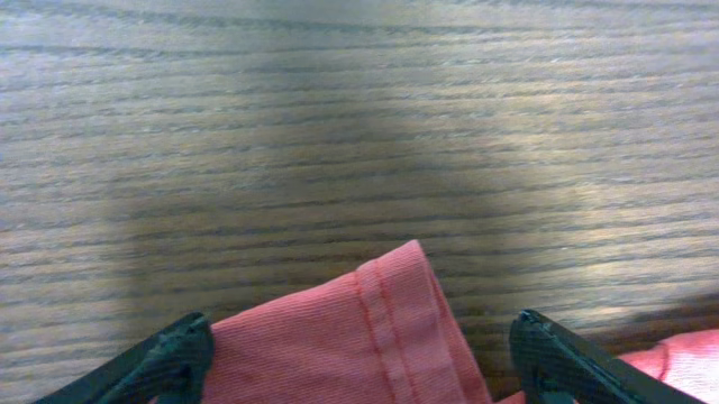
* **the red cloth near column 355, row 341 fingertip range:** 0.004 m
